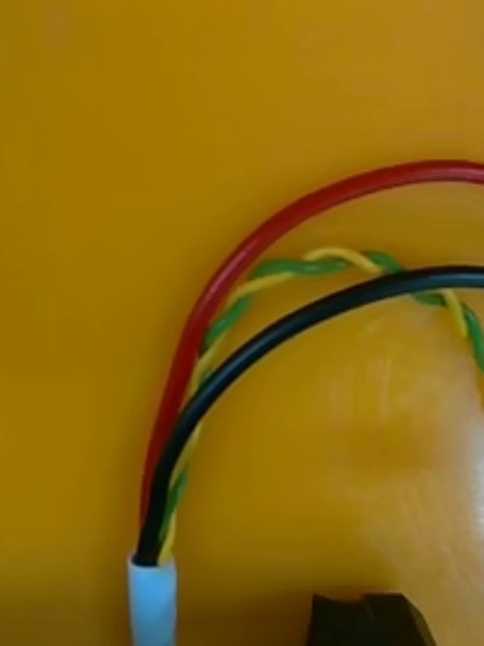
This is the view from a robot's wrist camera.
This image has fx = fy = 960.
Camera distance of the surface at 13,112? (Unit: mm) Its depth is about 82mm.
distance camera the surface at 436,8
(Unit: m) About 0.083m.
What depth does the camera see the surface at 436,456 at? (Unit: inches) I'd say 4.0in.
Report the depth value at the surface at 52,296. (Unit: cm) The camera is 9.0cm from the surface at 52,296.
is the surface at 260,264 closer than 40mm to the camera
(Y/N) N
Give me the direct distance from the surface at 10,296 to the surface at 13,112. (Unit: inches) About 0.7in apart.
